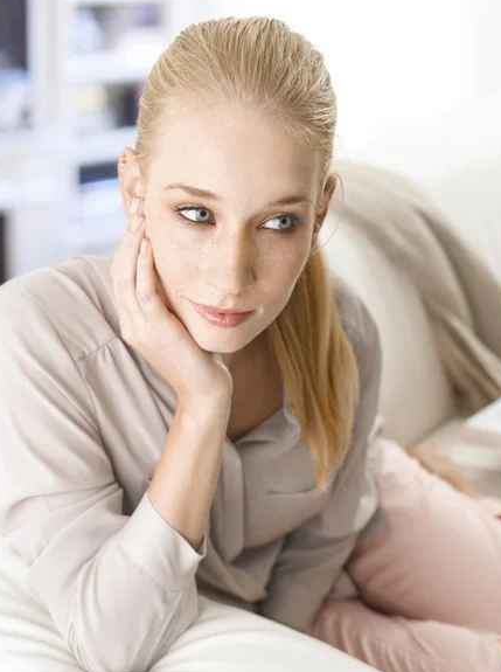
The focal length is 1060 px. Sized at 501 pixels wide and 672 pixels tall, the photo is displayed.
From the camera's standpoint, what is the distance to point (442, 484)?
160 centimetres

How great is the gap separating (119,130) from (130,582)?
3.42 meters

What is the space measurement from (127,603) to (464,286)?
127cm

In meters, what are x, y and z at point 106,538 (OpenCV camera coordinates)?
(-0.14, 0.20, 1.06)

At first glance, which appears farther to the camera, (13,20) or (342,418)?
(13,20)

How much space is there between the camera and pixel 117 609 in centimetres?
102

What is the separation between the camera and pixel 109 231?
414 centimetres

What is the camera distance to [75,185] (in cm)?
403

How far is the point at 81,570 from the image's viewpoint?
1.04m

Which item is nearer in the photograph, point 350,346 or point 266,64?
point 266,64

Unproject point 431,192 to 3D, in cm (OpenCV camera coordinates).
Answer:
(37, -29, 215)

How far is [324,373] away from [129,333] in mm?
306

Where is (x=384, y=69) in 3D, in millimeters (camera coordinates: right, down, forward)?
(519, -1030, 4104)

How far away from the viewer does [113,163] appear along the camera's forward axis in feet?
14.0

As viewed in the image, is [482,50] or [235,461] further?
[482,50]

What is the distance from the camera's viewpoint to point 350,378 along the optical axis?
4.37 ft

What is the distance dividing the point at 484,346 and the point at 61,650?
50.7 inches

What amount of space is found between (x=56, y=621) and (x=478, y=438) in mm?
874

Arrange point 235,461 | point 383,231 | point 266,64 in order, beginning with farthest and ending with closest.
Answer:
point 383,231, point 235,461, point 266,64

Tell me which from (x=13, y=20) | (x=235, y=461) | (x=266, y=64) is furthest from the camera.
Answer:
(x=13, y=20)

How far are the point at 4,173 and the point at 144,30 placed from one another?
99 centimetres

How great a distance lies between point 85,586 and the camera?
1.03 metres

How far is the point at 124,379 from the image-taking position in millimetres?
1131
